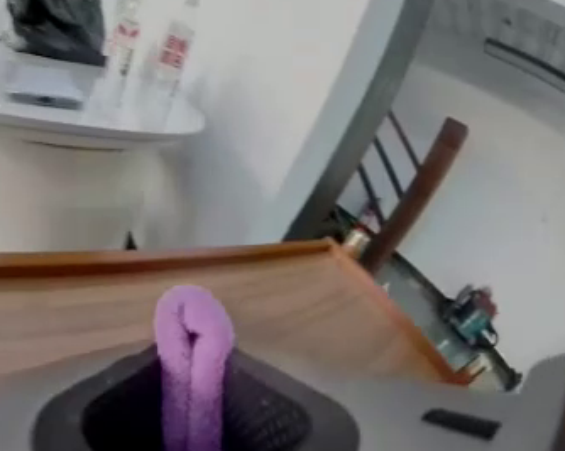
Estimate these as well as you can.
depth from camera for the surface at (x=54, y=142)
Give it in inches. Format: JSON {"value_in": 6}
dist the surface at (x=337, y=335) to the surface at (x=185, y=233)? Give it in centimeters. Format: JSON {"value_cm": 56}
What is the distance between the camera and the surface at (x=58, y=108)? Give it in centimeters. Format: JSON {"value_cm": 15}
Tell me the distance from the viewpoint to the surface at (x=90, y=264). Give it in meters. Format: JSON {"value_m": 0.13}
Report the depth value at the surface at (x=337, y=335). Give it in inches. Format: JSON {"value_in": 10}
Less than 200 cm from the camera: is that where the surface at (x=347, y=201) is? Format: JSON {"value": false}
